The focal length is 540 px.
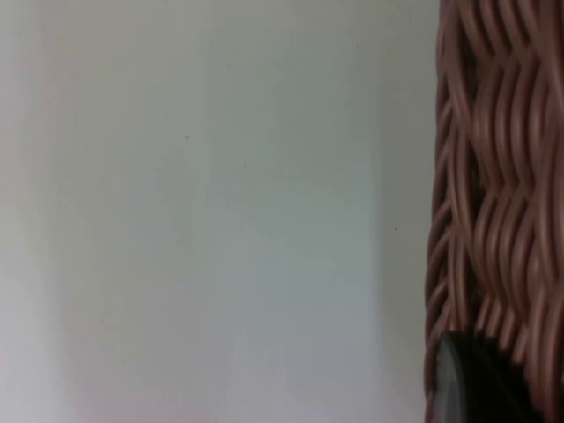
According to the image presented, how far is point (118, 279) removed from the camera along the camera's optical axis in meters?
0.24

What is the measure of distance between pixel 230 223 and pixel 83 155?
0.07m

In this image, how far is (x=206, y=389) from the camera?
26.3 centimetres

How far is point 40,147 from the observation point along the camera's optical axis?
22.2 centimetres

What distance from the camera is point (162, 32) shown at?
0.767 ft

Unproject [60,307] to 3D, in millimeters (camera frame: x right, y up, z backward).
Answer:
(-96, -37, -233)

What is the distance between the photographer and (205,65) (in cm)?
24.2

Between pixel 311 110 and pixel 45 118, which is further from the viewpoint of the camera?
pixel 311 110

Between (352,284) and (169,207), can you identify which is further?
(352,284)

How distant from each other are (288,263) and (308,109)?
0.250 ft

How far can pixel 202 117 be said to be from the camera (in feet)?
0.80

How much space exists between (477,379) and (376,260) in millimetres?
172

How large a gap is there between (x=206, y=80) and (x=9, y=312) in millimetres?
129

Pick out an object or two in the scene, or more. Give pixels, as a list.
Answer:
- woven wall (494, 177)

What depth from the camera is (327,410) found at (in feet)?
0.95

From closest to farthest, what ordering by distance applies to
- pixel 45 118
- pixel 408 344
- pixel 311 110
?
pixel 45 118, pixel 311 110, pixel 408 344

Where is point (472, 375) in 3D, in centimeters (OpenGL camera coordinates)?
(4.1, -3.4, -11.9)

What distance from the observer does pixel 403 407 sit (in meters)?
0.31
